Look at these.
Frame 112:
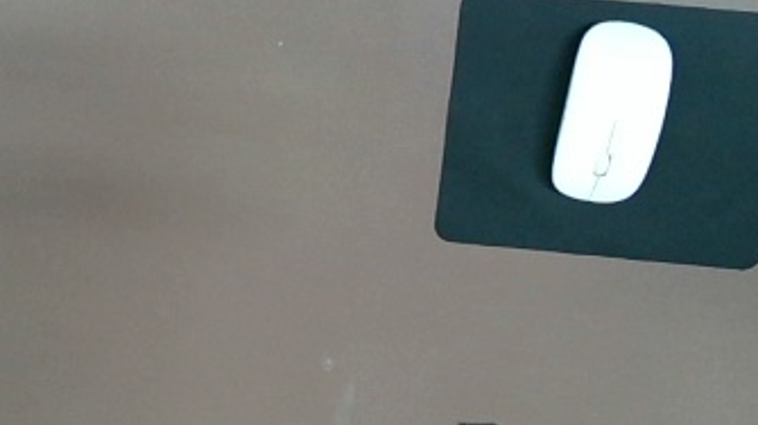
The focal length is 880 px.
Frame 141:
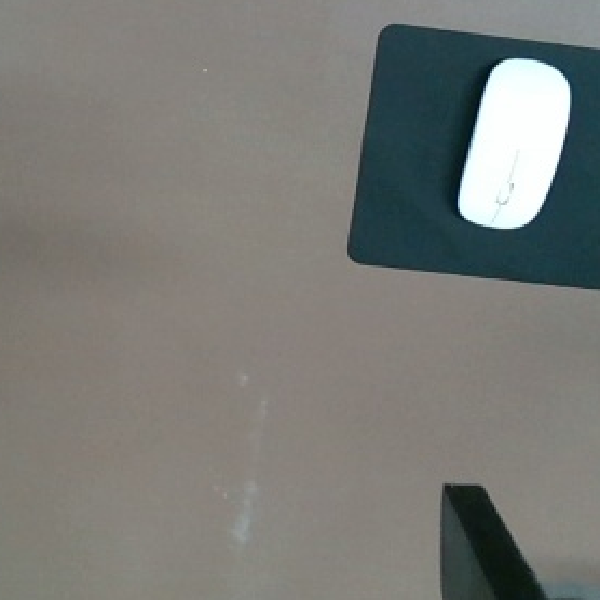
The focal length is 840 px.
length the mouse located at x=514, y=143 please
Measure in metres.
About 0.111 m.
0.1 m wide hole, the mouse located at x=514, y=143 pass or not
Yes.
